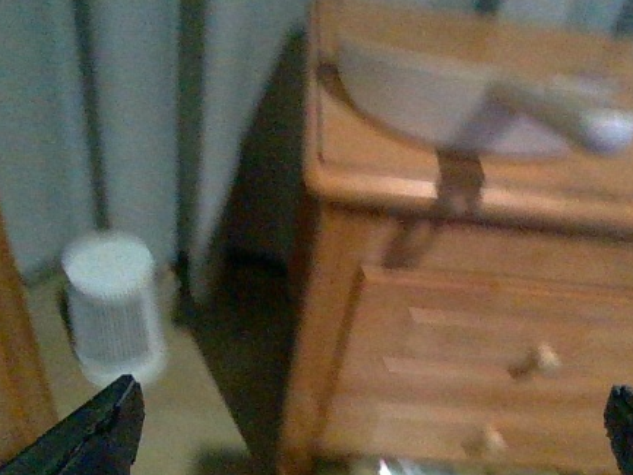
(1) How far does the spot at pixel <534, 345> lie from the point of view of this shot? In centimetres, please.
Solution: 52.6cm
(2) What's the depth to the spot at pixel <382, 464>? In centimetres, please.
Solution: 78.2cm
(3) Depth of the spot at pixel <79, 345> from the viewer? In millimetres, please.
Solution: 806mm
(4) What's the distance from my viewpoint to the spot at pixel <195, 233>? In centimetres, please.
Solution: 90.0cm
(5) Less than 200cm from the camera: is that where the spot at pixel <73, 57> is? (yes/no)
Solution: yes
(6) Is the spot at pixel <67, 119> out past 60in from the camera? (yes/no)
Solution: no
